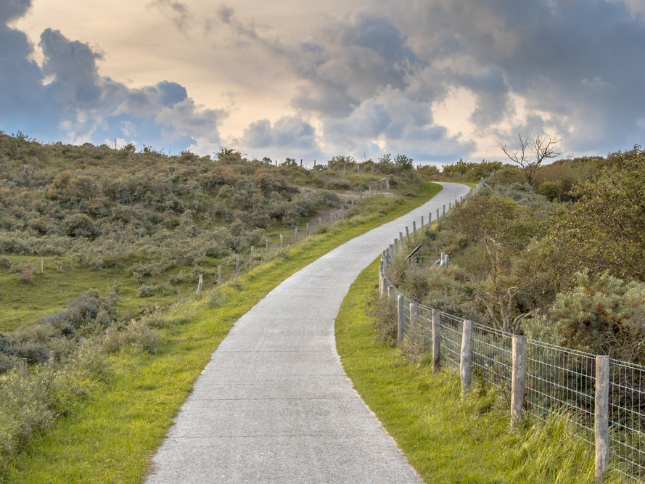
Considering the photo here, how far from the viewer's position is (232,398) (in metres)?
8.53

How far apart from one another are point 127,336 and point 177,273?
57.4 feet

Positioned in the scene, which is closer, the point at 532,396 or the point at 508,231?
the point at 532,396

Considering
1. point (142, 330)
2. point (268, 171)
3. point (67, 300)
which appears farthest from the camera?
point (268, 171)

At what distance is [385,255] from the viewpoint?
20.9 metres

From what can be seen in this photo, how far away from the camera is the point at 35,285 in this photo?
1030 inches

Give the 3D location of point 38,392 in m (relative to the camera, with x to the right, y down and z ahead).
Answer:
(-4.09, 2.17, 7.68)

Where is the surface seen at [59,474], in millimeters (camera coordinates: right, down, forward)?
(-2892, 2567, 5855)

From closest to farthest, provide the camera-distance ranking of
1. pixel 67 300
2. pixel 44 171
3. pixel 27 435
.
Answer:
pixel 27 435 < pixel 67 300 < pixel 44 171

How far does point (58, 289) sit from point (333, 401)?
72.6ft

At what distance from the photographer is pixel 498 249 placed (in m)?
13.9

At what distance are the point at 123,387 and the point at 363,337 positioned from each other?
5.85 metres

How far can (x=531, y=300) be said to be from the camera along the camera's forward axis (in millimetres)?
14456

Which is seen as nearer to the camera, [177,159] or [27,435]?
[27,435]

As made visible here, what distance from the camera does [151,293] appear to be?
88.0 feet

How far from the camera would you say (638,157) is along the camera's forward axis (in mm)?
12166

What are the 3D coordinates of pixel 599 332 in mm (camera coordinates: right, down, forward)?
(4340, 1420, 8074)

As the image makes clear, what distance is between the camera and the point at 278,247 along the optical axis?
31838 mm

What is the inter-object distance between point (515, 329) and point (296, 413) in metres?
5.83

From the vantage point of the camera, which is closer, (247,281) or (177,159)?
(247,281)

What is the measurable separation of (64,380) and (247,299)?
9833 mm

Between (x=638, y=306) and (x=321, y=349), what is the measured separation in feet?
21.4

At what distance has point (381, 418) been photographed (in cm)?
758
